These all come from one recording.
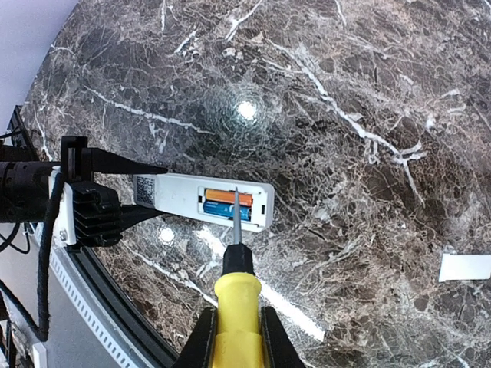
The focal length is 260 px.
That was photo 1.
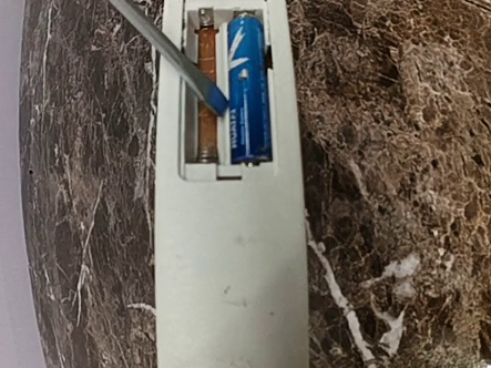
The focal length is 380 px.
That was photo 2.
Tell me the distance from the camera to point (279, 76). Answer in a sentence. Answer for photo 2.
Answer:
From where the picture was taken, point (279, 76) is about 0.094 meters away.
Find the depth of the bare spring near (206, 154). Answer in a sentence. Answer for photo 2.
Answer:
The bare spring near (206, 154) appears at a camera distance of 0.093 meters.
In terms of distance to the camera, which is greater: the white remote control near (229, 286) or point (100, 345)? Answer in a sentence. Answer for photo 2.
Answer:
Ranking the white remote control near (229, 286) and point (100, 345) by depth, the farther comes out as point (100, 345).
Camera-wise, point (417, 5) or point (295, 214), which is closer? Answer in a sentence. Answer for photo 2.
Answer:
Of point (417, 5) and point (295, 214), the one in front from the camera's view is point (295, 214).
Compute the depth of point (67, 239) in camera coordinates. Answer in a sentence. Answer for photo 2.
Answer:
Seen from the camera, point (67, 239) lies at a depth of 0.361 meters.
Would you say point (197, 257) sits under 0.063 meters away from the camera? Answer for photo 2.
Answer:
No
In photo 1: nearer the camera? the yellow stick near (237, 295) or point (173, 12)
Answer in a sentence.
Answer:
Weighing the yellow stick near (237, 295) against point (173, 12) for camera distance, the nearer is the yellow stick near (237, 295).
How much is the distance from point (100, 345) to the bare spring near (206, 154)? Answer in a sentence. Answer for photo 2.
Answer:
Going straight from point (100, 345) to the bare spring near (206, 154) covers 0.304 meters.
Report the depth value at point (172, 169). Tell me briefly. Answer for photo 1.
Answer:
The distance from the camera to point (172, 169) is 0.293 meters.
